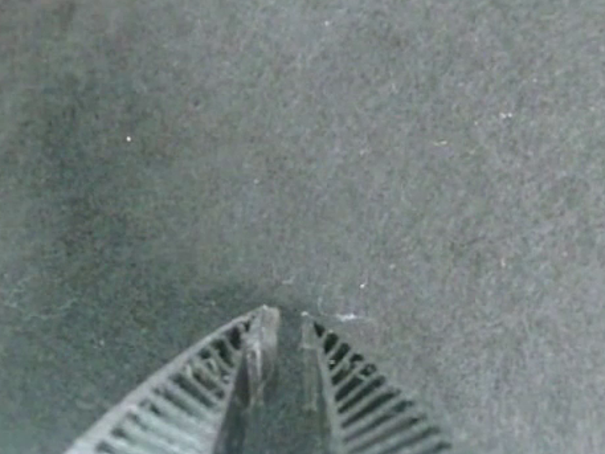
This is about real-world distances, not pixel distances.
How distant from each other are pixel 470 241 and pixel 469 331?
2.1 cm

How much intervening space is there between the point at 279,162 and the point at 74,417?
8.7cm

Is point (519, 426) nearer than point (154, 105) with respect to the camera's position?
Yes

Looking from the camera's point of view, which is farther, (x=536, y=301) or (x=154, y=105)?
(x=154, y=105)

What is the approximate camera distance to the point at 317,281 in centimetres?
14.7

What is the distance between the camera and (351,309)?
14.4 centimetres

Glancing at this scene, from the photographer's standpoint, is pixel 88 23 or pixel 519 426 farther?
pixel 88 23

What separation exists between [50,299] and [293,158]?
0.08m

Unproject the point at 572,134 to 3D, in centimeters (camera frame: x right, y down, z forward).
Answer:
(5.8, -2.0, 12.8)

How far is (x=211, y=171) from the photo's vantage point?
160mm

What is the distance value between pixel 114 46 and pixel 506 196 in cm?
10.8

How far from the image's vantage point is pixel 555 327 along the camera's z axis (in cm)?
13.2

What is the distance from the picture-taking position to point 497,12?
0.14 meters

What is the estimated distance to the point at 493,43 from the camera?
0.450 feet

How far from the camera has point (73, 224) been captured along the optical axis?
0.17 m

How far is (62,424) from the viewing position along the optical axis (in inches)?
6.29

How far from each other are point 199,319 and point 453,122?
0.08 metres

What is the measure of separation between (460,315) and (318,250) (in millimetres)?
38

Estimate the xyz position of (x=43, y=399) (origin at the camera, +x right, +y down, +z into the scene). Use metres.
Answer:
(-0.070, 0.046, 0.163)

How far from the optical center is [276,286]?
15.0 cm

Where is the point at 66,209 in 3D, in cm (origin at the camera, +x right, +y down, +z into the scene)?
(-6.6, -0.5, 16.9)
